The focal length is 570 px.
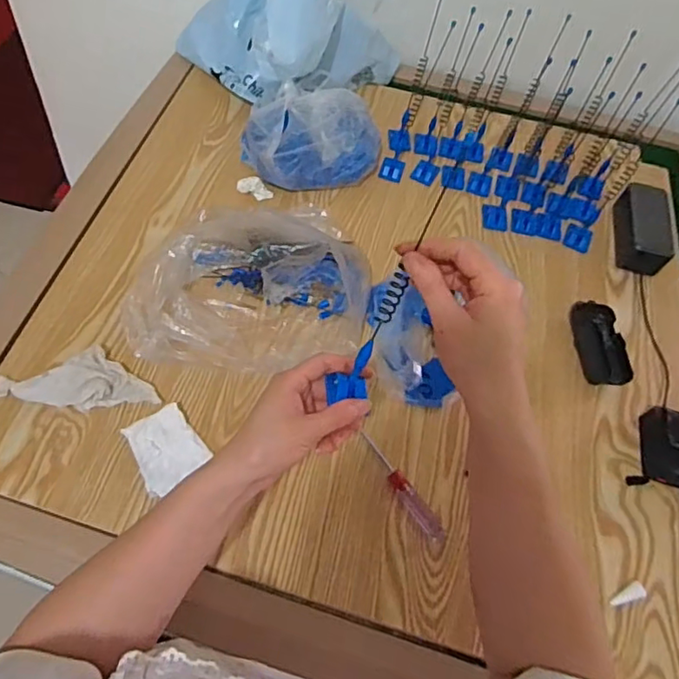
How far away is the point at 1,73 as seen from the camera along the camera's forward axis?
1864mm

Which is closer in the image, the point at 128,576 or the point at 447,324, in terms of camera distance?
the point at 447,324

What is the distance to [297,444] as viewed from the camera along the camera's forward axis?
1.441 ft

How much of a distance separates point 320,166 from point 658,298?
49.3 centimetres

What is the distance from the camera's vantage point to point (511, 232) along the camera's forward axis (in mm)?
842

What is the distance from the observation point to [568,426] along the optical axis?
2.313ft

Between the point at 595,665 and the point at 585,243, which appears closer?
the point at 595,665

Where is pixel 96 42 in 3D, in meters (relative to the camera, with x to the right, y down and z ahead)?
(-0.540, -0.663, 1.157)

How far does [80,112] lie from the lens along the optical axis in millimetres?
1274

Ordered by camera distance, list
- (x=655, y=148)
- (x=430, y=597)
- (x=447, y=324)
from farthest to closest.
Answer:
(x=655, y=148) → (x=430, y=597) → (x=447, y=324)

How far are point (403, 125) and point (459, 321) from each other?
626 mm

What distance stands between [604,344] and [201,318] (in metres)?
0.50

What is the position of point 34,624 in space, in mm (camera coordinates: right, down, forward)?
(-224, 207, 414)

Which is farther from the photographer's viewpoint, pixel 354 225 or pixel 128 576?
pixel 354 225

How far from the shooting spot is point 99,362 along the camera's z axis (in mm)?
625

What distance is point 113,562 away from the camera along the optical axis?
1.383 feet

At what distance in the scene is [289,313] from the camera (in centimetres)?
71.6

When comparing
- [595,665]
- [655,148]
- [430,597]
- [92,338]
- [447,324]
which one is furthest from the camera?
[655,148]

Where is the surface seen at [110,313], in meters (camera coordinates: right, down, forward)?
(-0.284, -0.033, 0.676)

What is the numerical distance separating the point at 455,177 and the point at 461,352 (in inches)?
22.68

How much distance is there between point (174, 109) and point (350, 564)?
28.31 inches

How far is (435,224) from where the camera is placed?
0.82 meters

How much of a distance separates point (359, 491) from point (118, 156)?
591 millimetres
